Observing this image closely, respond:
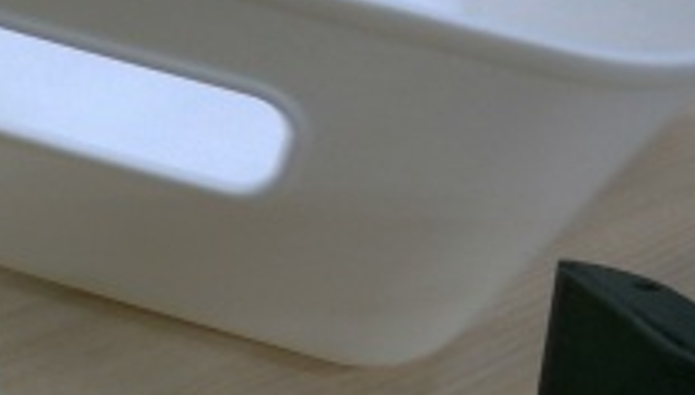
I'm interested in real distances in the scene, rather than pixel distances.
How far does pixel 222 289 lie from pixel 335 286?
2.5 centimetres

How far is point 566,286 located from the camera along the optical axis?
97 mm

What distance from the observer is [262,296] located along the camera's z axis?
0.493 ft

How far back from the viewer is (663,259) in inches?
9.24

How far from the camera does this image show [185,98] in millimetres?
221

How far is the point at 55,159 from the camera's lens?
0.13 meters

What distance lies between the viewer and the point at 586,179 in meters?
0.12

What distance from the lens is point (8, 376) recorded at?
0.471 feet

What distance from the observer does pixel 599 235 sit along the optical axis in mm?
233

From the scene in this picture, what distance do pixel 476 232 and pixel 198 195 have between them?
4.9 centimetres

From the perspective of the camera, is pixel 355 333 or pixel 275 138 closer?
pixel 355 333

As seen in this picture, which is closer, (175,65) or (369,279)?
(175,65)

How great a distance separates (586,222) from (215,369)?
0.13 meters

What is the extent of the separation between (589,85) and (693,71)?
1.4cm

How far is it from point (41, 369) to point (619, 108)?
12.0cm

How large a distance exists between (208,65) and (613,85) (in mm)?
55

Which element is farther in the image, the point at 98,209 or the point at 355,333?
the point at 355,333

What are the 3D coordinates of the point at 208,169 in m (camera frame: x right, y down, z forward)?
(-0.040, -0.008, 0.203)

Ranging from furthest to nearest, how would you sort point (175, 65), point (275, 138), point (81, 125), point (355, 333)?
1. point (275, 138)
2. point (81, 125)
3. point (355, 333)
4. point (175, 65)

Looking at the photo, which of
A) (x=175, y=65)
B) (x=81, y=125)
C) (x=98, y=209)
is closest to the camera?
(x=175, y=65)

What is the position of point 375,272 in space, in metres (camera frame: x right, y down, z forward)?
(0.005, 0.014, 0.140)

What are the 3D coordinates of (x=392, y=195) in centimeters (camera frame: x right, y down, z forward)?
(0.7, 0.0, 12.4)

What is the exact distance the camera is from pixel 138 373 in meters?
0.15
